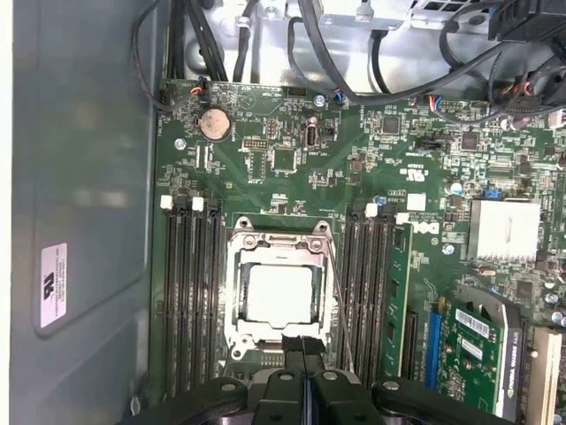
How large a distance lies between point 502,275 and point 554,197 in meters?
0.070

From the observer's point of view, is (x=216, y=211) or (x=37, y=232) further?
(x=216, y=211)

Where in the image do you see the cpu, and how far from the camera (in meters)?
[279, 291], 0.247 meters

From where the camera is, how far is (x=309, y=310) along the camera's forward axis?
250mm

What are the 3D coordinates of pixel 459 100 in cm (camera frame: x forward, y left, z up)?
(25.2, -12.9, 8.5)

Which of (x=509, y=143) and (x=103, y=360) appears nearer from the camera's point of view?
(x=103, y=360)

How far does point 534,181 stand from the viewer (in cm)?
25.7

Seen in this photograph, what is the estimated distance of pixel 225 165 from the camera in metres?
0.247

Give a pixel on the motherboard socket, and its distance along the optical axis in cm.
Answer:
(237, 266), 25.0 cm

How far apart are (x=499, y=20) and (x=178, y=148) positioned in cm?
21.1

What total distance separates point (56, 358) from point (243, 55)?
8.69 inches

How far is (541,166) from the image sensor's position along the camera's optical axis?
0.257m

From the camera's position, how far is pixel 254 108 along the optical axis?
0.246 m

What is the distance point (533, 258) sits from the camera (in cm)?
24.9

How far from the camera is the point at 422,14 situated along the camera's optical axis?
0.257 metres

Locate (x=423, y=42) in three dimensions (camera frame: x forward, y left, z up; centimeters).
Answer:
(26.2, -10.7, 13.2)

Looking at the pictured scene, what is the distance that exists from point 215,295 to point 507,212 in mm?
216

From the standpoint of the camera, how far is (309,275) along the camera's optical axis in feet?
0.811

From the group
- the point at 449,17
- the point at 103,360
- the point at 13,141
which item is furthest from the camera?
the point at 449,17
